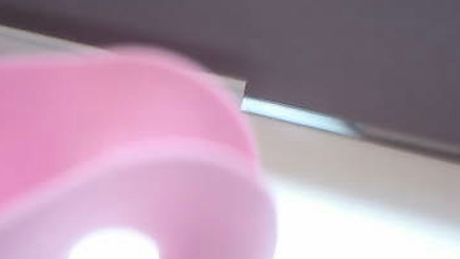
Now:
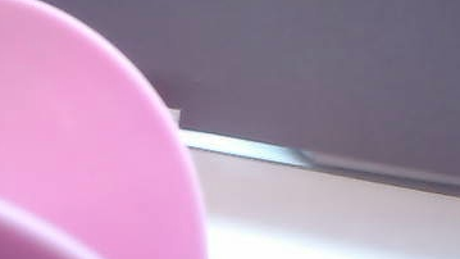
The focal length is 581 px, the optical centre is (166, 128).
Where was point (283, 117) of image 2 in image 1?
[338, 91]
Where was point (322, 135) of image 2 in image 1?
[372, 109]
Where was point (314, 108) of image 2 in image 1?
[367, 85]
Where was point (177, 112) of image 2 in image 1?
[244, 83]
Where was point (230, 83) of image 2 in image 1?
[292, 59]
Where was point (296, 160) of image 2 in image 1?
[348, 131]
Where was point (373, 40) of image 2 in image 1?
[425, 28]
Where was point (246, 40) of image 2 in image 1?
[309, 22]
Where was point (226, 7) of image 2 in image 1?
out of view
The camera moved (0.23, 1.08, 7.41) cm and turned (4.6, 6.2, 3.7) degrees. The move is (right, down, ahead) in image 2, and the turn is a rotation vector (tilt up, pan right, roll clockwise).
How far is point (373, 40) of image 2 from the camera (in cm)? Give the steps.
Match in image 1: (425, 28)
Lens distortion: small
Corrected for the turn = (425, 28) rotated by (-4.6, -6.2, -3.7) degrees = (345, 65)
Shift in x = 345 - 373 = -28 px
Pixels from centre = 345 - 166 = 179 px
Depth = (focal length × move right - pixels from centre × move ahead) / shift = (581 × 0.23 - 179 × 7.41) / (-28) = (133.63 - 1326.39) / (-28) = -1192.76 / (-28) = 42.6 cm
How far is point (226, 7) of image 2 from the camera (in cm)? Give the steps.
Match in image 1: out of view, so can't triangulate
Estimated depth ≈ 44.0 cm
